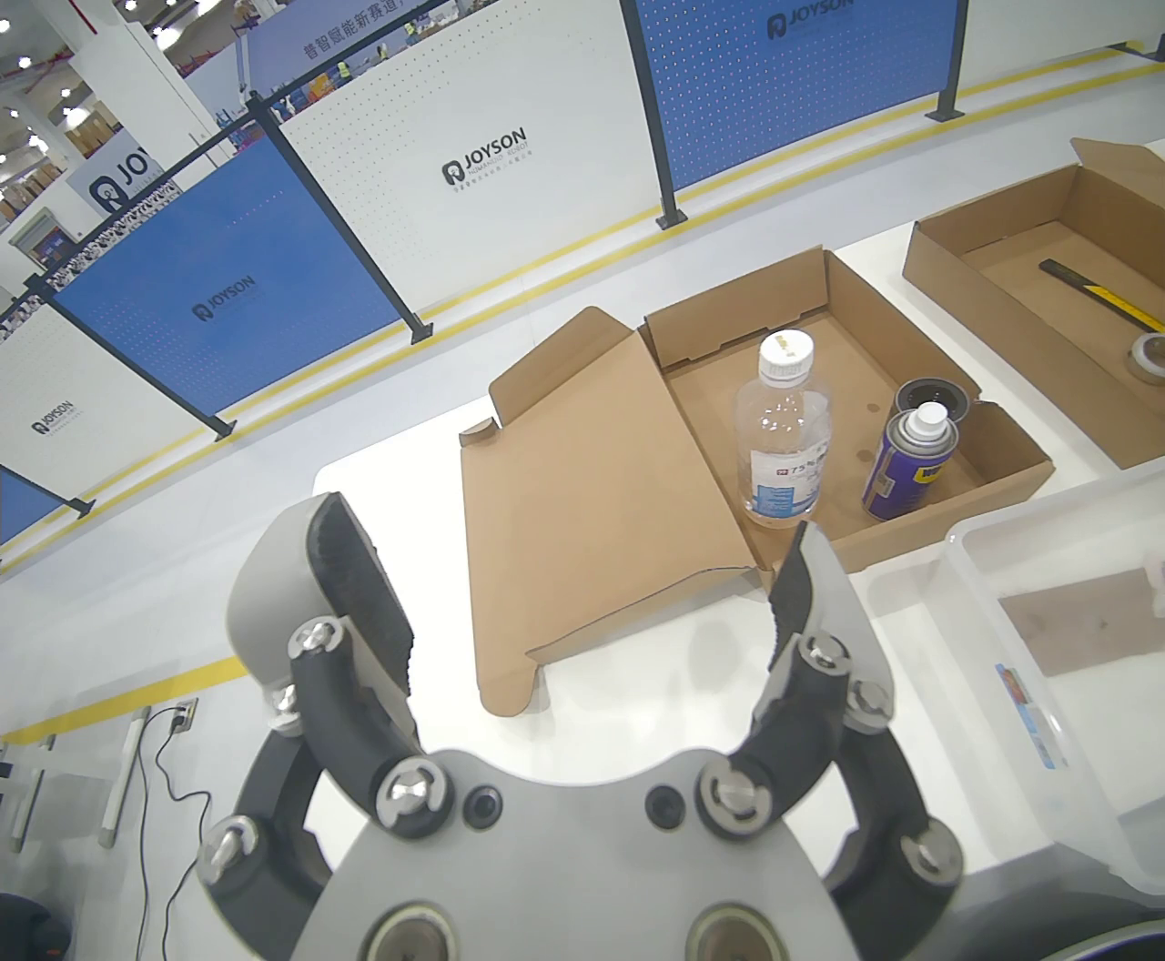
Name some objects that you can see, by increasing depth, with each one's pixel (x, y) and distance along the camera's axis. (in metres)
- clear plastic bottle: [783, 417], 0.280 m
- blue spray can: [916, 445], 0.286 m
- tape roll: [913, 394], 0.335 m
- brown cardboard box: [602, 498], 0.416 m

